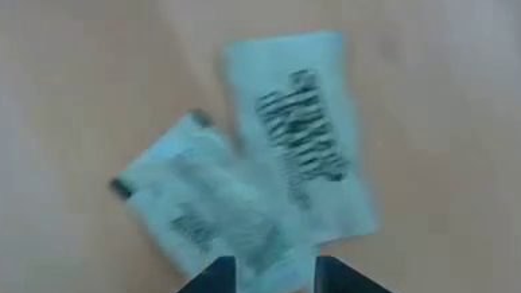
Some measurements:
The horizontal offset in the image from the tool tip to the pale green packet at (212, 218) is 17 mm left.
In the gripper frame, the pale green packet at (212, 218)'s up/down displacement from the approach line is 10 mm up.
The camera sees the pale green packet at (212, 218) at a depth of 121 mm.
